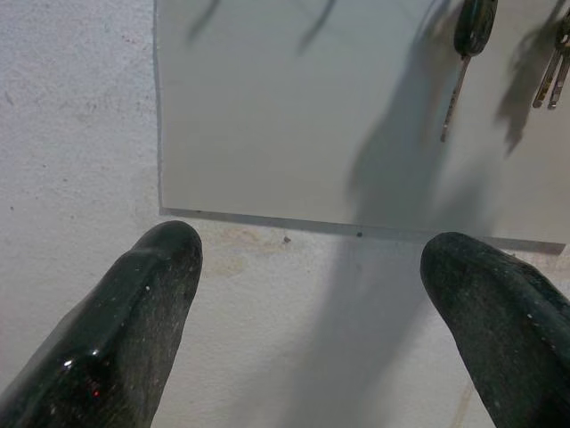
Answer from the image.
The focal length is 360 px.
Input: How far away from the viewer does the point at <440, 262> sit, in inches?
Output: 3.6 inches
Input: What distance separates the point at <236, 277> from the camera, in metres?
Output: 0.295 metres
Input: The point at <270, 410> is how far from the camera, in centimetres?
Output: 35.6 centimetres
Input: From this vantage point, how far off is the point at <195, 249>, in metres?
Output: 0.097 metres
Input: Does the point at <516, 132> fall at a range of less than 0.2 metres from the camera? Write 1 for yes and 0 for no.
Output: 0
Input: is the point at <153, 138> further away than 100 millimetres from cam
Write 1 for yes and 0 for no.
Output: 1
